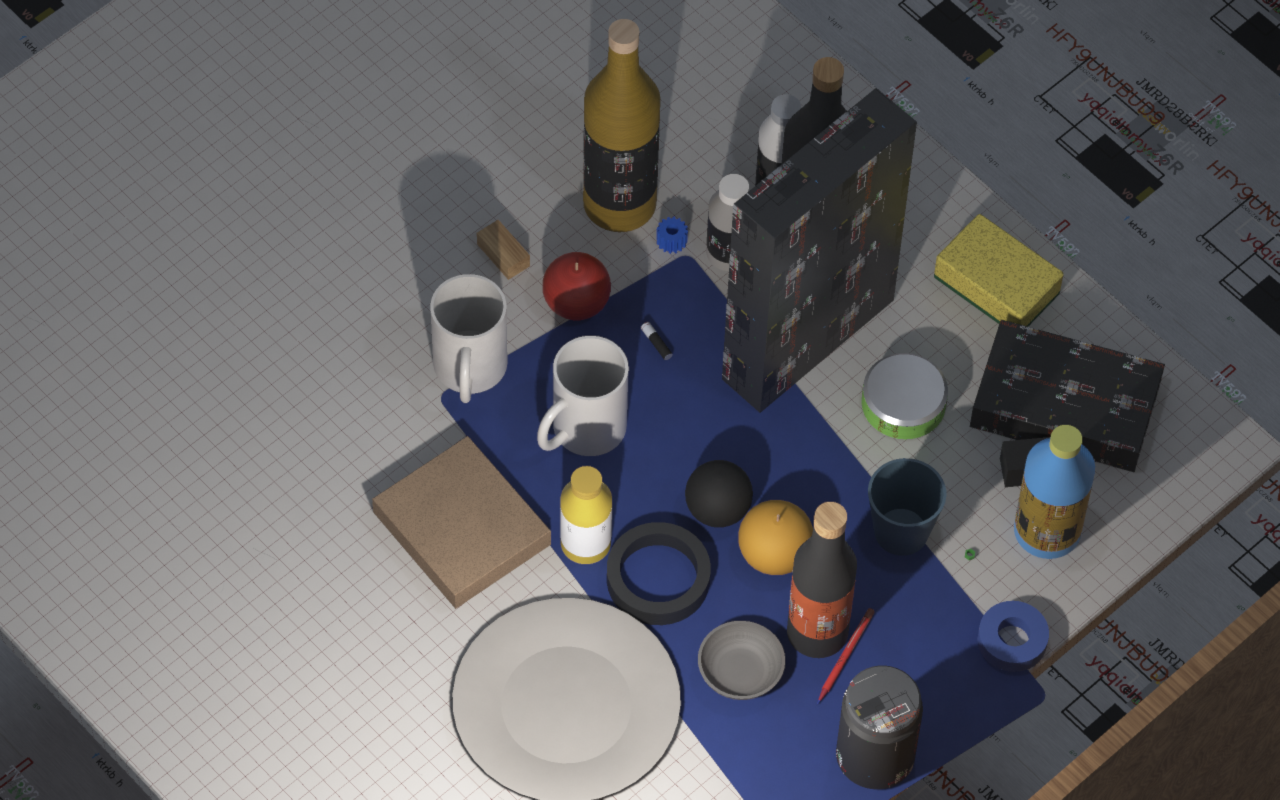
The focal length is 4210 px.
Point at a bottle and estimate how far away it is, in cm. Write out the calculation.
Position in the image: (621, 137)
Endpoints: (584, 124), (659, 126)
Apparent size = √((659 - 584)² + (126 - 124)²) = 75 px
Real size ≈ 7.6 cm
Distance from the camera = focal length · real size / apparent size = 4210 · 7.6 / 75 = 426.6 cm
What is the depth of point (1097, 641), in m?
4.783
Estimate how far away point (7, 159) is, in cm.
436.3
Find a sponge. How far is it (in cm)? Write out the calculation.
Position in the image: (998, 273)
Endpoints: (951, 241), (1045, 308)
Apparent size = √((1045 - 951)² + (308 - 241)²) = 115 px
Real size ≈ 11.9 cm
Distance from the camera = focal length · real size / apparent size = 4210 · 11.9 / 115 = 435.6 cm
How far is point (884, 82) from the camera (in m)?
5.170
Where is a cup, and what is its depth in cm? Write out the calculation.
Position in the image: (905, 504)
Endpoints: (901, 458), (916, 551)
Apparent size = √((916 - 901)² + (551 - 458)²) = 94 px
Real size ≈ 9.2 cm
Distance from the camera = focal length · real size / apparent size = 4210 · 9.2 / 94 = 412.0 cm
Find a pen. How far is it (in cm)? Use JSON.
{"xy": [846, 653], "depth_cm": 407.9}
